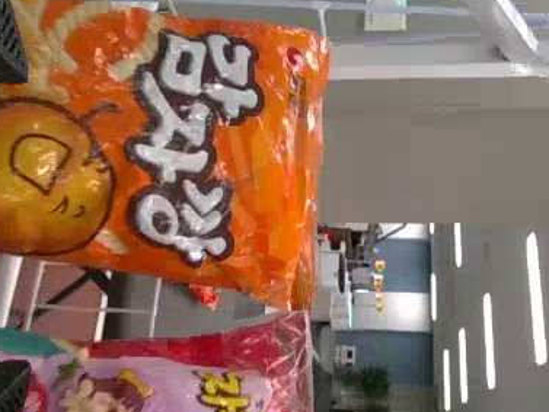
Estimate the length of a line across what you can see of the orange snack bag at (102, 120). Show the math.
Actual span ~ 12.7 cm
Opposite edges: (92, 264), (111, 10)
Span in the image = sqrt((111 - 92)**2 + (264 - 10)**2) = 255 px
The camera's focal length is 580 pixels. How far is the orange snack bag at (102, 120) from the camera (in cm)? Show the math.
Distance = focal length * actual span / span in the image = 580 * 12.7 / 255 = 28.9 cm
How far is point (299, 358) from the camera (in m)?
0.293
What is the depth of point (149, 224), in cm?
28.2
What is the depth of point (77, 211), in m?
0.275
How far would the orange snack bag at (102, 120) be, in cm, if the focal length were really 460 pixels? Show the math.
Distance = focal length * actual span / span in the image = 460 * 12.7 / 255 = 22.9 cm
